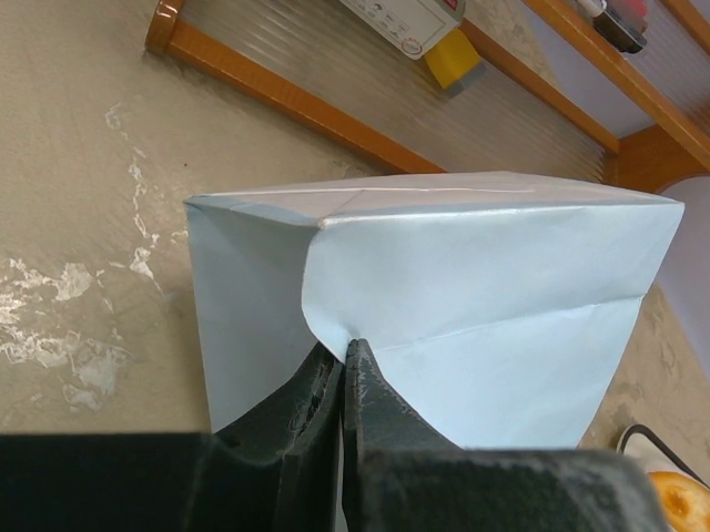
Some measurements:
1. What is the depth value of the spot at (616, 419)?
47.6 cm
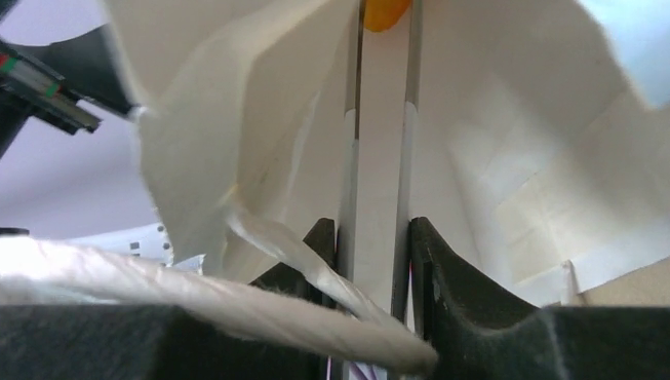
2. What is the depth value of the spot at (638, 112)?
13.8 cm
